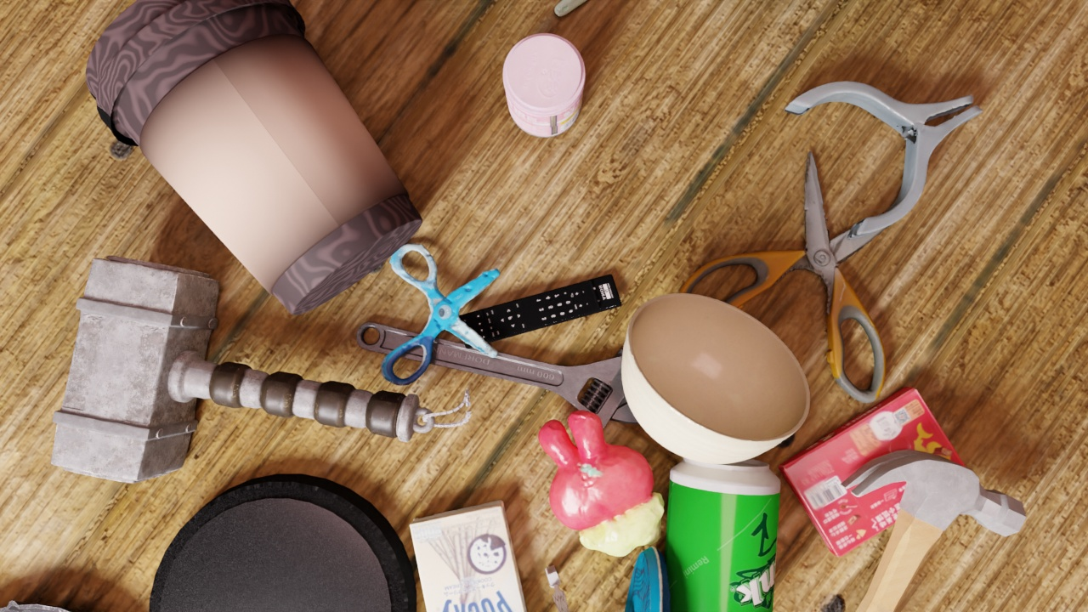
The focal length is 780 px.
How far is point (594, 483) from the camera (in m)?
0.63
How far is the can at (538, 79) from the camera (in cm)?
65.8
